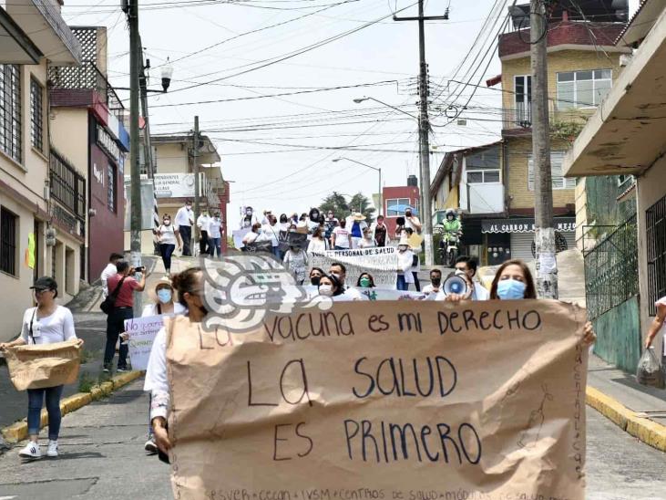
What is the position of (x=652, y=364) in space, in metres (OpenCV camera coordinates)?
(3.34, 1.19, 11.84)

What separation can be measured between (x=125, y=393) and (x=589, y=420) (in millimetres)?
6687

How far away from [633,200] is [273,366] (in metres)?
18.9

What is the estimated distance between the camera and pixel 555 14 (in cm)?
4916

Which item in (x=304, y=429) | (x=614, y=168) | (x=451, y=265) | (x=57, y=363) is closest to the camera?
(x=304, y=429)

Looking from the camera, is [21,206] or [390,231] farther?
[390,231]

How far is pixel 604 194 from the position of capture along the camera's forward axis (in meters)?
27.8

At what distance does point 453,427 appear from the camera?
5.39m

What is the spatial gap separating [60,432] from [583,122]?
3627cm

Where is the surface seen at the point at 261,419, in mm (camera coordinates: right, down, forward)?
(-335, 797, 5351)

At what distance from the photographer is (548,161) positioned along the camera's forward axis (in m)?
17.6

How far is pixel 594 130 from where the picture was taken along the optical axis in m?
15.6

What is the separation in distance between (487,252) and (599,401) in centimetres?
3648

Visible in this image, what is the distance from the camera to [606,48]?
44.9m

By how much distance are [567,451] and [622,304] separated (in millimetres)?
14695

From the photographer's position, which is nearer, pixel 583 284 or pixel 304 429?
pixel 304 429

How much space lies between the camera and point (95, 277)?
31.3 meters

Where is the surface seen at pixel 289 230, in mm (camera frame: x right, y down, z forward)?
(-1230, -551, 31906)

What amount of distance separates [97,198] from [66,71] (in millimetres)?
3650

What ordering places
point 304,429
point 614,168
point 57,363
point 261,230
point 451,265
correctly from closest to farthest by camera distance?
point 304,429
point 57,363
point 614,168
point 261,230
point 451,265

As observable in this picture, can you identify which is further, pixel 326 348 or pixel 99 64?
pixel 99 64

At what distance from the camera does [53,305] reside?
10.5 meters

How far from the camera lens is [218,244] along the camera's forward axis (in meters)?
33.6
